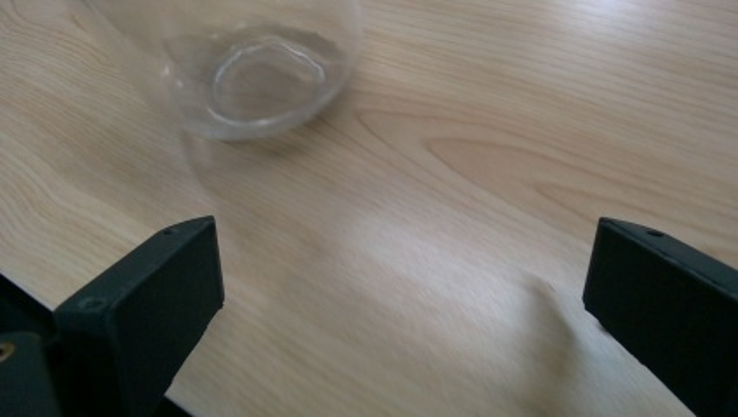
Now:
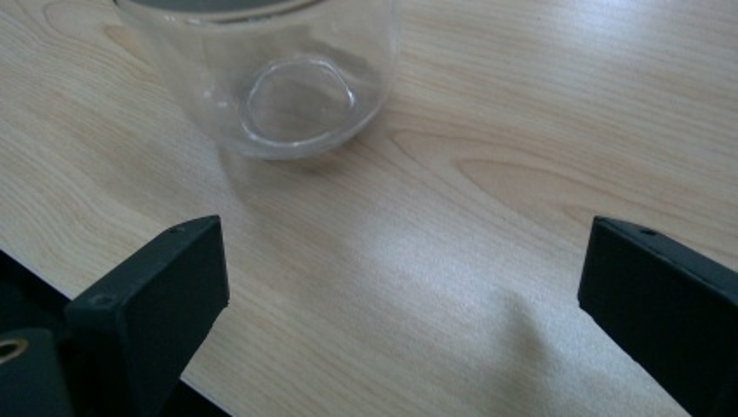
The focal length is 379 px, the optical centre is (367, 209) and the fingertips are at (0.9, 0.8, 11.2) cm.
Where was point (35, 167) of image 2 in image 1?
out of view
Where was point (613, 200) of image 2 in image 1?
[588, 177]
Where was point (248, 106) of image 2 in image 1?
[213, 90]
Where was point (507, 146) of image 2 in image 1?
[479, 125]
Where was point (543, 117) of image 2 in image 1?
[518, 94]
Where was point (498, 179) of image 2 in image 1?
[468, 158]
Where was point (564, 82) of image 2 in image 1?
[541, 59]
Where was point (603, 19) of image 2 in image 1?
out of view
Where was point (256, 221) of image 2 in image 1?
[216, 205]
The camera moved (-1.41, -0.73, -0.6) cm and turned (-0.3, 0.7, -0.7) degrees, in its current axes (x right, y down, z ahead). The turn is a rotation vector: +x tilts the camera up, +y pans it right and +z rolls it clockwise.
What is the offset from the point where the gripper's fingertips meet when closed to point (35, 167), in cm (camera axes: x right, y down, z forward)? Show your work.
In image 1: out of view, so can't triangulate
Depth ≈ 14.9 cm
Right of the camera ≈ -13.2 cm
Down from the camera ≈ -1.7 cm
From the fingertips = (right, down, depth) - fingertips = (-13.2, -1.7, 14.9) - (0.9, 0.8, 11.2) = (-14.1, -2.5, 3.7) cm
If I closed now, would that point be between the fingertips? no
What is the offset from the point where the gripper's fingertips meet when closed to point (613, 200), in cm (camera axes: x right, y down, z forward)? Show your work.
In image 1: (588, 177)
Lens distortion: small
With the camera's turn undone = (588, 177) rotated by (0.3, -0.7, 0.7) degrees = (582, 178)
Disparity in x = 582 - 613 = -31 px
Pixels from centre = 582 - 367 = 215 px
Depth = (focal length * move right - pixels from centre * move ahead) / disparity = (379 * (-1.41) - 215 * (-0.6)) / (-31) = (-534.39 - (-129)) / (-31) = -405.39 / (-31) = 13.1 cm
Right of the camera = (x - centre x) * depth / focal length = (613 - 367) * 13.1 / 379 = 8.5 cm
Down from the camera = (y - centre y) * depth / focal length = (200 - 209) * 13.1 / 379 = -0.3 cm
From the fingertips = (right, down, depth) - fingertips = (8.5, -0.3, 13.1) - (0.9, 0.8, 11.2) = (7.6, -1.1, 1.9) cm
If I closed now, would that point be between the fingertips? no
